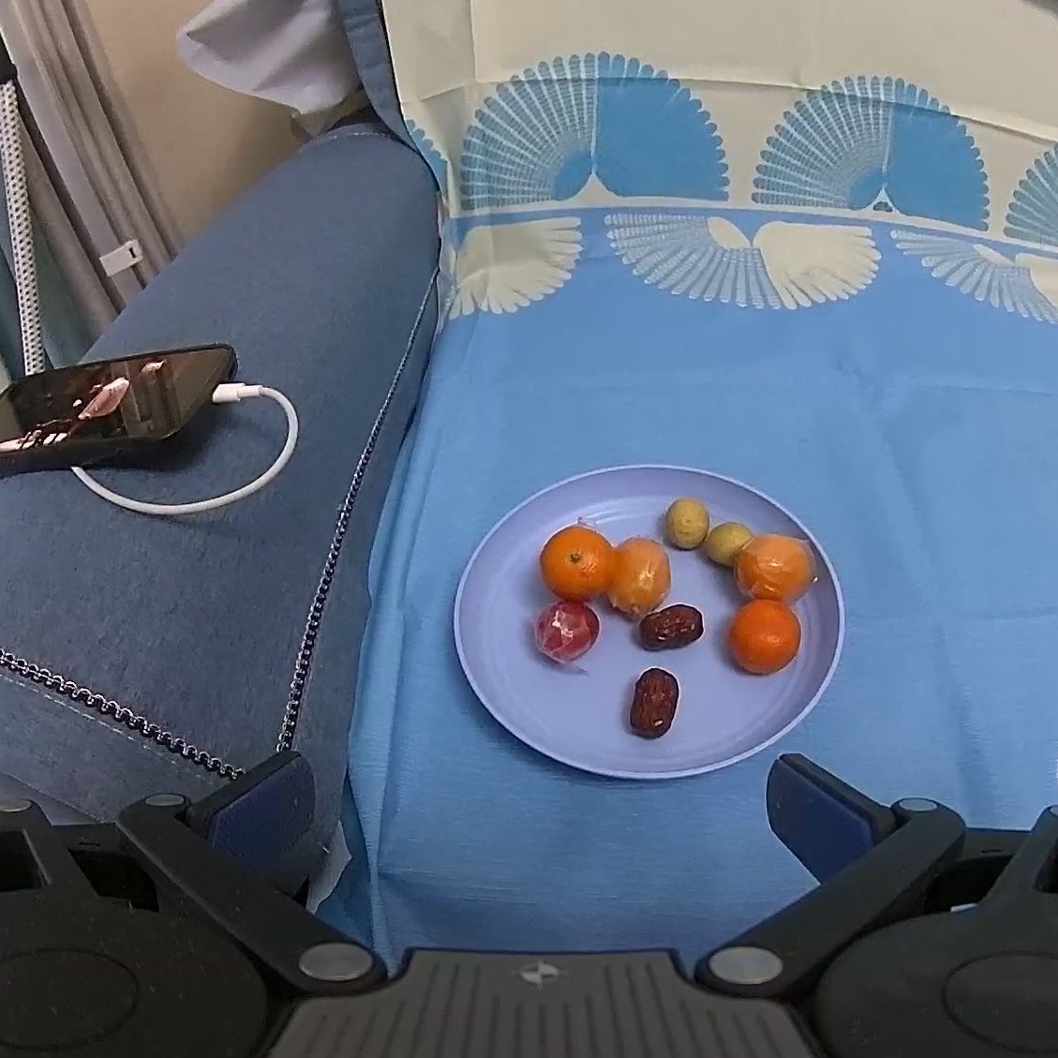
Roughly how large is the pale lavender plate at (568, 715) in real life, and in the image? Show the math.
True size ~ 20.3 cm
Edges: (454, 622), (843, 622)
Apparent size = 843 - 454 = 389 px
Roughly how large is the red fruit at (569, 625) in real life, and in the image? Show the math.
True size ~ 3.4 cm
Edges: (542, 653), (589, 606)
Apparent size = sqrt((589 - 542)**2 + (653 - 606)**2) = 66 px
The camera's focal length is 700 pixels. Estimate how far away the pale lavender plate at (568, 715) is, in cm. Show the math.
Distance = focal length * true size / apparent size = 700 * 20.3 / 389 = 36.5 cm
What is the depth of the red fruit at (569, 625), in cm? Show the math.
Distance = focal length * true size / apparent size = 700 * 3.4 / 66 = 36.1 cm
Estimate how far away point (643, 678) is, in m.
0.332
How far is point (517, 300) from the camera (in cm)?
61.3
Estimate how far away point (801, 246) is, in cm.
60.4
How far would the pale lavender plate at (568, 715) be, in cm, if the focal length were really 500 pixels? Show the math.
Distance = focal length * true size / apparent size = 500 * 20.3 / 389 = 26.1 cm
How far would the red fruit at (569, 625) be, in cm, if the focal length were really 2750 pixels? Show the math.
Distance = focal length * true size / apparent size = 2750 * 3.4 / 66 = 141.7 cm
